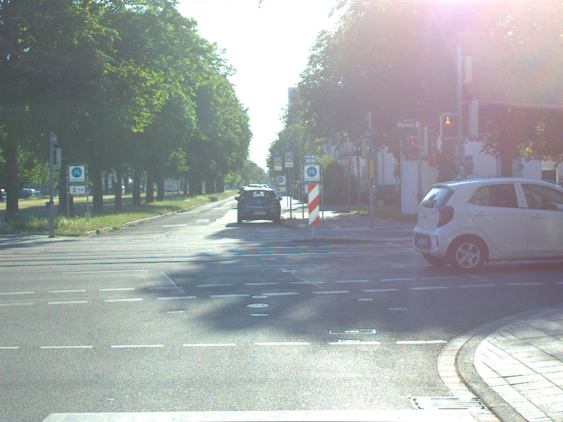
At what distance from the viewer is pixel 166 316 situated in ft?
46.2

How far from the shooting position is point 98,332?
12652 mm

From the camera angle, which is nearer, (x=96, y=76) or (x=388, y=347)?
(x=388, y=347)

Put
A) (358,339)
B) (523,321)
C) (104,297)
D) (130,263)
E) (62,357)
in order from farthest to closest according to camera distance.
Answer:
(130,263) > (104,297) > (523,321) > (358,339) > (62,357)

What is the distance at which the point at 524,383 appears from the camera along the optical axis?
30.8 feet

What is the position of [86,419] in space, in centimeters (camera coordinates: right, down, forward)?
(-131, 139, 808)

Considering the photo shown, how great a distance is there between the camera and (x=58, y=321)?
13.7 m

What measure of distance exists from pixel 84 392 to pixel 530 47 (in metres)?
29.8

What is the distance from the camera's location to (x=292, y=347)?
11.4 metres

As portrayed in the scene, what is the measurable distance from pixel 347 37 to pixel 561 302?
41720 millimetres

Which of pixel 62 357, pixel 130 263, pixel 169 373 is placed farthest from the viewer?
pixel 130 263

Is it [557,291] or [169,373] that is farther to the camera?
[557,291]

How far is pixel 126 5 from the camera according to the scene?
53091 mm

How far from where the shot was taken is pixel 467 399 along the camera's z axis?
351 inches

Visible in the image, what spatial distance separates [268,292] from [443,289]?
2.41 m

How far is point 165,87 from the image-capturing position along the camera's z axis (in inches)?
2350

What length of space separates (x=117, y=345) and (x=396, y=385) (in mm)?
3413

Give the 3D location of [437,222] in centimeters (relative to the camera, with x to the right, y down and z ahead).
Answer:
(243, 17, 1874)

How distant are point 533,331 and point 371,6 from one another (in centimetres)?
4028

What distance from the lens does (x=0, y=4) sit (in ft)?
135

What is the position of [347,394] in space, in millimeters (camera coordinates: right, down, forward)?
(500, 1371, 9087)

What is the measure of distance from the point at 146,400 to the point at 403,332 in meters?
4.41

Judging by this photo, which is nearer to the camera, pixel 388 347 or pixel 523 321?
pixel 388 347
